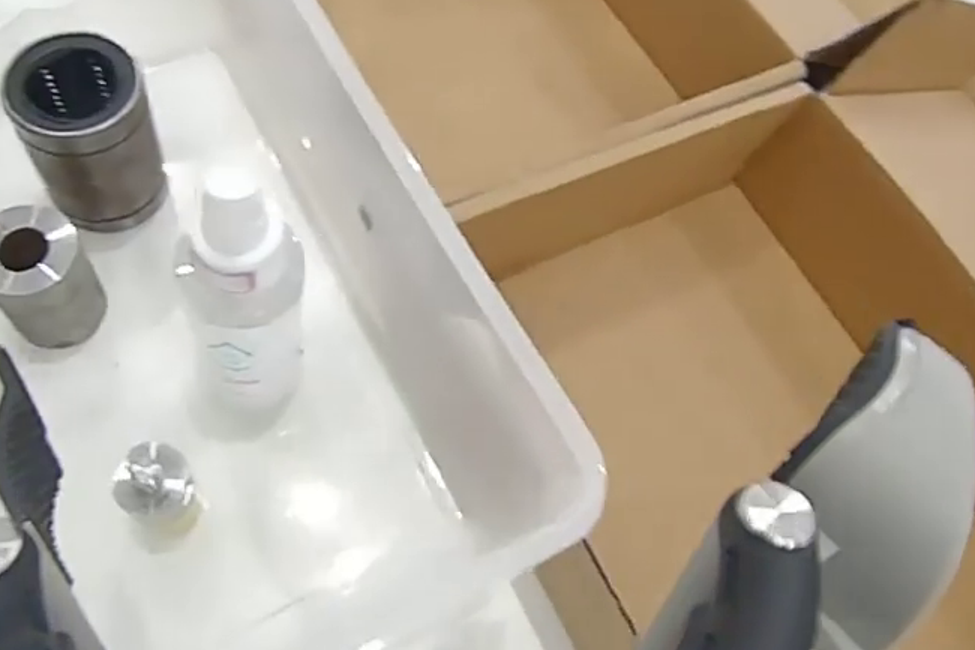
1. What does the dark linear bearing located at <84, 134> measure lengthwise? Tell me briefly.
Around 80 millimetres, longest side.
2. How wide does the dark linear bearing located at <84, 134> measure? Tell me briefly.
Maybe 50 millimetres.
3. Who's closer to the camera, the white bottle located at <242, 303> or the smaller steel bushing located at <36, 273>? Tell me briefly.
Closer: the white bottle
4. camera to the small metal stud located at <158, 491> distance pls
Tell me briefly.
233 millimetres from the camera.
